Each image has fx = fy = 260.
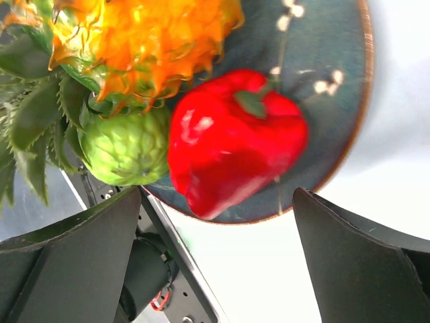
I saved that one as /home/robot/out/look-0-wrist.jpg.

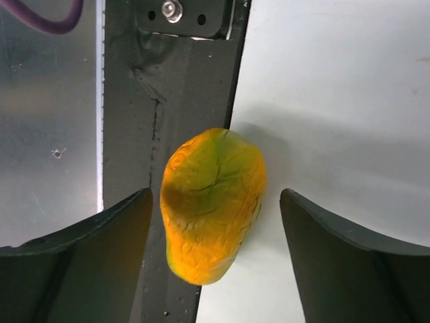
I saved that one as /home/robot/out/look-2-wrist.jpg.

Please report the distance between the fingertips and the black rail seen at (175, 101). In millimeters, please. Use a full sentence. The Euclidean distance from the gripper fingertips to the black rail seen at (175, 101) is 81mm.
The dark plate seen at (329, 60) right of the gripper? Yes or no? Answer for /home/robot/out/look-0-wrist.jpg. yes
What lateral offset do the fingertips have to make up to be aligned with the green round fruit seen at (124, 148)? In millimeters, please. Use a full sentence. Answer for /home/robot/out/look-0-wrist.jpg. Taken left-right from the claw, the green round fruit seen at (124, 148) is located 56mm left.
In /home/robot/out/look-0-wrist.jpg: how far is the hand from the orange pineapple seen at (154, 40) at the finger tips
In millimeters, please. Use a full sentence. The straight-line distance between the gripper tips and the orange pineapple seen at (154, 40) is 80mm.
